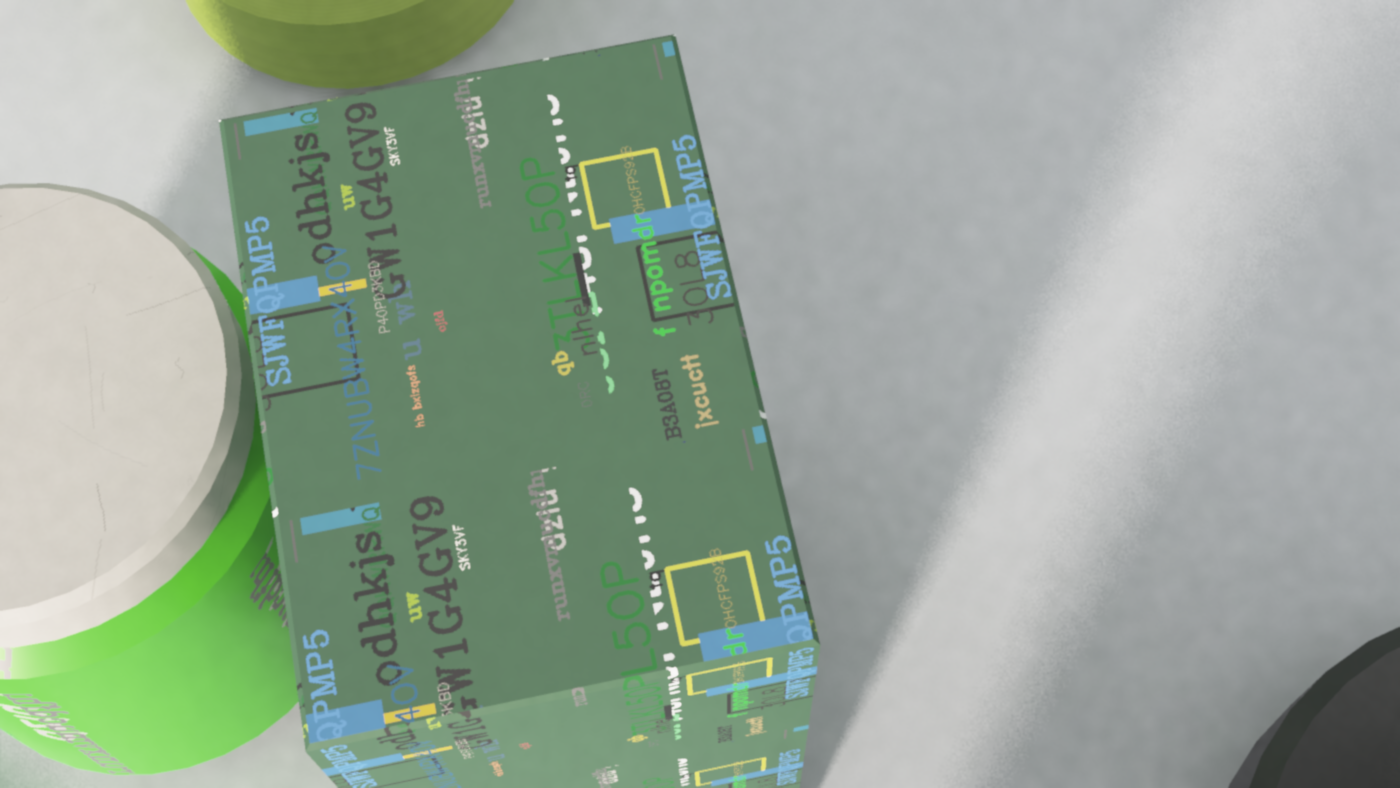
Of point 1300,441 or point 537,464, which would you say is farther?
point 1300,441

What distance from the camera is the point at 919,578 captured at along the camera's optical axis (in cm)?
43.1

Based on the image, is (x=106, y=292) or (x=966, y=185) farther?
(x=966, y=185)

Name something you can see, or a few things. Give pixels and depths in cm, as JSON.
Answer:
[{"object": "box", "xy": [518, 436], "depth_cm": 27.9}]

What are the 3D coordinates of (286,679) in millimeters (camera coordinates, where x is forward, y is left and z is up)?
(403, 81, -56)

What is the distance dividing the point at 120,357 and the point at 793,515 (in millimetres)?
154

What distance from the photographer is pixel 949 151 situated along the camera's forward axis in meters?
0.469

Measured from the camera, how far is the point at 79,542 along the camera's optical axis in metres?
0.328

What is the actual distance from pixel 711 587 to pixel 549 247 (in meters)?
0.055

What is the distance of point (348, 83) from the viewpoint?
1.544ft

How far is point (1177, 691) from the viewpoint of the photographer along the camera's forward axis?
1.382 ft

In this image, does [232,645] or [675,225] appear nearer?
[675,225]

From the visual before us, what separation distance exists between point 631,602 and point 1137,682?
18.4cm

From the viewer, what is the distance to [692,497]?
27.5cm

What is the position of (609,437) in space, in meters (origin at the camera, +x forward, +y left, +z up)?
(0.279, 0.012, -0.006)

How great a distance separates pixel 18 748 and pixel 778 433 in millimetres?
170

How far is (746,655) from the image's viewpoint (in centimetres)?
26.7

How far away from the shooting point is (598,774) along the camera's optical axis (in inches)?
12.30
